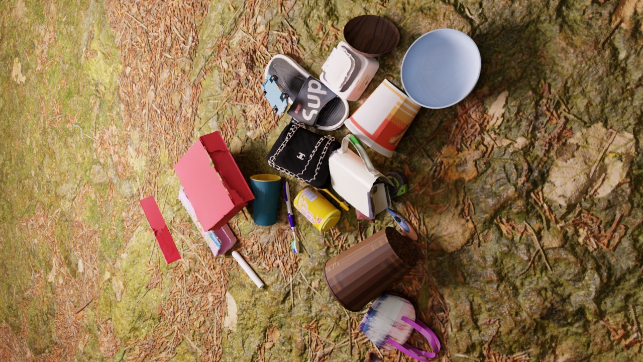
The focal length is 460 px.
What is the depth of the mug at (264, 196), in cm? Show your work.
Edges: (265, 173), (269, 225)
True size ≈ 13.3 cm
Size in the image = √((269 − 265)² + (225 − 173)²) = 52 px
Distance = focal length × true size ÷ size in the image = 460 × 13.3 ÷ 52 = 117.7 cm
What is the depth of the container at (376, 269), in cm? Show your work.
Edges: (333, 296), (408, 238)
True size ≈ 20.8 cm
Size in the image = √((408 − 333)² + (296 − 238)²) = 95 px
Distance = focal length × true size ÷ size in the image = 460 × 20.8 ÷ 95 = 100.7 cm
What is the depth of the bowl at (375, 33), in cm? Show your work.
Edges: (343, 36), (400, 36)
True size ≈ 12.0 cm
Size in the image = 400 − 343 = 57 px
Distance = focal length × true size ÷ size in the image = 460 × 12.0 ÷ 57 = 96.8 cm
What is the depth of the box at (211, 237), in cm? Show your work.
Edges: (181, 187), (224, 254)
True size ≈ 22.7 cm
Size in the image = √((224 − 181)² + (254 − 187)²) = 80 px
Distance = focal length × true size ÷ size in the image = 460 × 22.7 ÷ 80 = 130.5 cm
